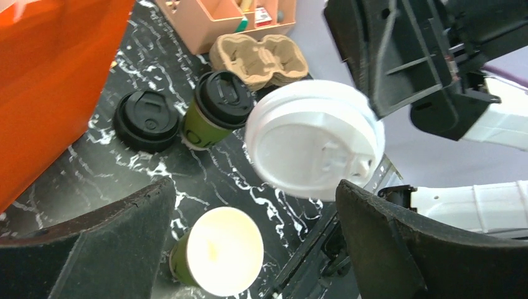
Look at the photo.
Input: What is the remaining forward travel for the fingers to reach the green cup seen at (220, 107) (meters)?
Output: 0.177
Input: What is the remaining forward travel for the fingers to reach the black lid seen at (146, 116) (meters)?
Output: 0.191
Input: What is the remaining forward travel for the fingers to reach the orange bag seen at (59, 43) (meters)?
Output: 0.063
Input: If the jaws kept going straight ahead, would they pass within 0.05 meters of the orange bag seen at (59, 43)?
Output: no
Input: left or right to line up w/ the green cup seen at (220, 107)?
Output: left
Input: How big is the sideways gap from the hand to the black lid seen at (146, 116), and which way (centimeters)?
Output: left: 15.3
